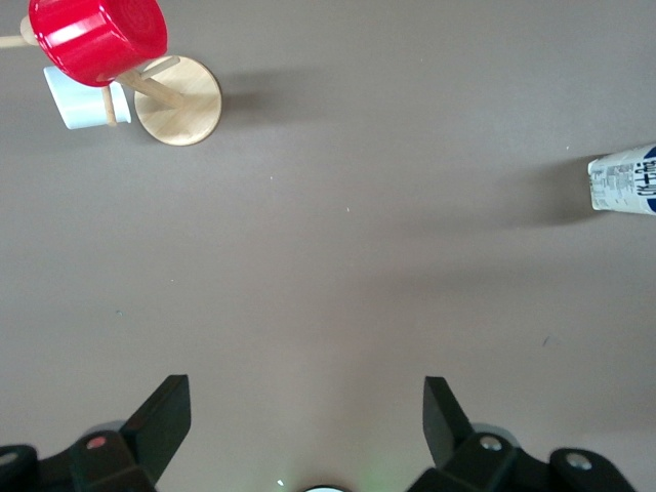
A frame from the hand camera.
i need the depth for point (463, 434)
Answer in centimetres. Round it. 11 centimetres
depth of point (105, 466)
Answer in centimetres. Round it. 9 centimetres
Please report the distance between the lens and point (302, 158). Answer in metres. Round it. 0.60 metres
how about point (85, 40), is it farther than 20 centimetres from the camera yes
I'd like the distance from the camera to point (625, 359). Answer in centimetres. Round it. 65 centimetres
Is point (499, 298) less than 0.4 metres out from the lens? no
